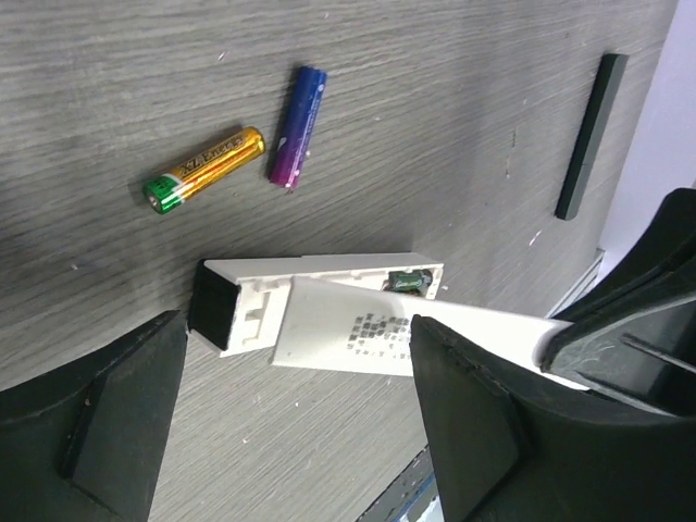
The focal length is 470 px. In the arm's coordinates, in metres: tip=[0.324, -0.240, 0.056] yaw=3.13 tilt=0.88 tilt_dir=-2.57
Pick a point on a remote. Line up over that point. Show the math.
Remote: pixel (255, 310)
Spot straight below the gripper: (294, 320)
Gap right in the picture ≈ -0.001 m
Gap up in the picture ≈ -0.004 m
Picture right, in the arm's axes = (cos(yaw), sin(yaw)) = (cos(3.13), sin(3.13)) = (-1.000, 0.012)
Picture up, in the arm's axes = (-sin(yaw), cos(yaw)) = (-0.012, -1.000)
Move = gap right · picture right + gap up · picture up = -0.001 · (-1.000, 0.012) + (-0.004) · (-0.012, -1.000) = (0.001, 0.004) m
Goal = tip + move = (0.324, -0.240) + (0.001, 0.004) = (0.325, -0.236) m
Length of the move = √(0.001² + 0.004²) = 0.004 m
Lined up to begin with (within 0.02 m)? 0.004 < 0.02, so yes
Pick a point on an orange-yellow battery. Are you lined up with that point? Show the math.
Orange-yellow battery: pixel (206, 169)
Spot straight below the gripper: (294, 320)
Gap right in the picture ≈ -0.008 m
Gap up in the picture ≈ 0.044 m
Picture right, in the arm's axes = (cos(yaw), sin(yaw)) = (cos(3.13), sin(3.13)) = (-1.000, 0.012)
Picture up, in the arm's axes = (-sin(yaw), cos(yaw)) = (-0.012, -1.000)
Move = gap right · picture right + gap up · picture up = -0.008 · (-1.000, 0.012) + 0.044 · (-0.012, -1.000) = (0.007, -0.044) m
Goal = tip + move = (0.324, -0.240) + (0.007, -0.044) = (0.331, -0.284) m
Length of the move = √(0.007² + (-0.044)²) = 0.045 m
Lined up (within 0.02 m)? 0.045 ≥ 0.02, so no
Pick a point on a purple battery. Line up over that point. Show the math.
Purple battery: pixel (297, 126)
Spot straight below the gripper: (294, 320)
Gap right in the picture ≈ 0.032 m
Gap up in the picture ≈ 0.052 m
Picture right, in the arm's axes = (cos(yaw), sin(yaw)) = (cos(3.13), sin(3.13)) = (-1.000, 0.012)
Picture up, in the arm's axes = (-sin(yaw), cos(yaw)) = (-0.012, -1.000)
Move = gap right · picture right + gap up · picture up = 0.032 · (-1.000, 0.012) + 0.052 · (-0.012, -1.000) = (-0.033, -0.052) m
Goal = tip + move = (0.324, -0.240) + (-0.033, -0.052) = (0.291, -0.292) m
Length of the move = √((-0.033)² + (-0.052)²) = 0.062 m
Lined up to begin with (within 0.02 m)? 0.062 ≥ 0.02, so no
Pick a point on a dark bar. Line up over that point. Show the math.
Dark bar: pixel (592, 137)
Spot straight below the gripper: (294, 320)
Gap right in the picture ≈ 0.406 m
Gap up in the picture ≈ 0.004 m
Picture right, in the arm's axes = (cos(yaw), sin(yaw)) = (cos(3.13), sin(3.13)) = (-1.000, 0.012)
Picture up, in the arm's axes = (-sin(yaw), cos(yaw)) = (-0.012, -1.000)
Move = gap right · picture right + gap up · picture up = 0.406 · (-1.000, 0.012) + 0.004 · (-0.012, -1.000) = (-0.406, 0.001) m
Goal = tip + move = (0.324, -0.240) + (-0.406, 0.001) = (-0.082, -0.239) m
Length of the move = √((-0.406)² + 0.001²) = 0.406 m
Lined up to begin with (within 0.02 m)? 0.406 ≥ 0.02, so no
